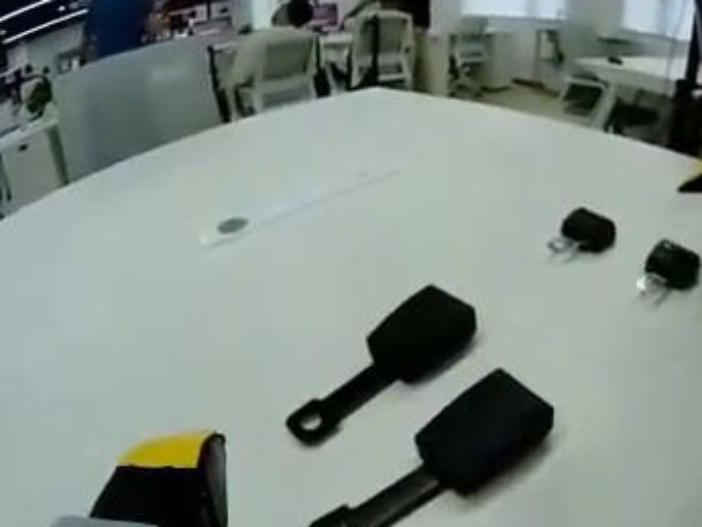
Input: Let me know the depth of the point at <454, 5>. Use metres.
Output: 4.466
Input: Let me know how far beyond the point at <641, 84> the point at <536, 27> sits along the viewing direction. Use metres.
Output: 2.294
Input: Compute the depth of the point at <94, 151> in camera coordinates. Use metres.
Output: 0.920
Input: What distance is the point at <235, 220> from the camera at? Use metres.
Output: 0.548
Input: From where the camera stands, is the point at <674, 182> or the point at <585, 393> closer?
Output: point at <585, 393>
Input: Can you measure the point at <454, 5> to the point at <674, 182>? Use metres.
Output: 5.040
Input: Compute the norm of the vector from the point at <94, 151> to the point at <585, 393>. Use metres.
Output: 1.110
